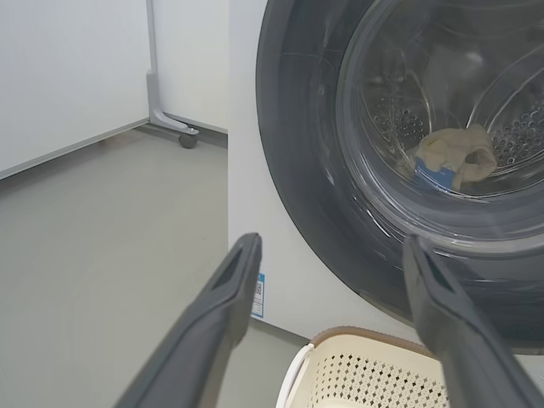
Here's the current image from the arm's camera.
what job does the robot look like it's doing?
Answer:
It looks like a laundry task, probably unloading or loading the washer.
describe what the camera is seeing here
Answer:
A gripper's two grey fingers point toward a white front-loading washer with a beige and blue cloth item behind its round door, with a cream perforated basket below and a grey floor with white panels to the left.
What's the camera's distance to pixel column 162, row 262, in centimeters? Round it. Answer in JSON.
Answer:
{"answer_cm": 85}
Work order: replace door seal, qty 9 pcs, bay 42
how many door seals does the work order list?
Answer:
It lists 9 pcs.
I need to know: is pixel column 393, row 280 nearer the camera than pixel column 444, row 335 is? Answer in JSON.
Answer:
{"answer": false}
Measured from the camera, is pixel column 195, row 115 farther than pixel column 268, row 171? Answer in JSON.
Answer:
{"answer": true}
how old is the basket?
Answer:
Can't tell its age from a photo.
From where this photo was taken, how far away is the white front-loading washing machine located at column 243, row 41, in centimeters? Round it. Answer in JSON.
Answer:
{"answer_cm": 43}
